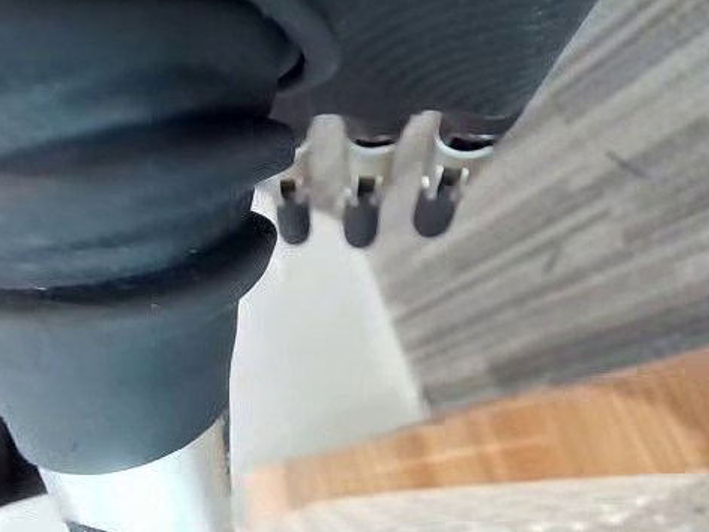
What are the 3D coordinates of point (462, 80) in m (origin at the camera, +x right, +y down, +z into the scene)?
(0.018, -0.031, 0.078)

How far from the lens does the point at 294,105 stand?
76 mm

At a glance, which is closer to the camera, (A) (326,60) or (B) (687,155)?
(A) (326,60)

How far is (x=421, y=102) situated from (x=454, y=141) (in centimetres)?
5.0

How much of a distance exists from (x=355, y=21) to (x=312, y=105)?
0.061ft

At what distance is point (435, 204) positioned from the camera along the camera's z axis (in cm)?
15.6

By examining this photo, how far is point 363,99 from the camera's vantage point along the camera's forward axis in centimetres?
7.9

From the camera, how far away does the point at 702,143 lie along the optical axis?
50.6 centimetres

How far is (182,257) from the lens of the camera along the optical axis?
0.062 meters

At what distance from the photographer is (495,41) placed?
2.74 inches

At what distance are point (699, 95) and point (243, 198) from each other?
612mm

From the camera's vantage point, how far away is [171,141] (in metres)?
0.051

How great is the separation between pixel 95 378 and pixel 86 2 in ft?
0.159

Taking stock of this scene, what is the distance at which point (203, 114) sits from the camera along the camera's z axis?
5.3cm

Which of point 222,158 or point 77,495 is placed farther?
point 77,495

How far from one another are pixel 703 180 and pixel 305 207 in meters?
0.541

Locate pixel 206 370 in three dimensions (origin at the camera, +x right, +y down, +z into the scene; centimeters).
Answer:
(-2.5, 1.7, 7.4)

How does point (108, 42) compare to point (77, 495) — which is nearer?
point (108, 42)

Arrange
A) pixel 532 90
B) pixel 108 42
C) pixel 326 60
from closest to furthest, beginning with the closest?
pixel 108 42, pixel 326 60, pixel 532 90

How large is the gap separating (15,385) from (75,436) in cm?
1.3

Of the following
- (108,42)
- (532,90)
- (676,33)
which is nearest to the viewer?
(108,42)

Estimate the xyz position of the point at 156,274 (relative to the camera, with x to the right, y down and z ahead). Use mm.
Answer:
(-27, 1, 61)

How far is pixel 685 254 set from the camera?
526 millimetres
